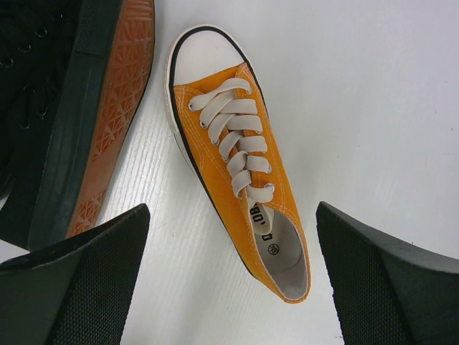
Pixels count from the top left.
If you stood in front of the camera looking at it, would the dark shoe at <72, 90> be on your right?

Yes

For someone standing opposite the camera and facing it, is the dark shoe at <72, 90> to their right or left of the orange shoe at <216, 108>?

Right

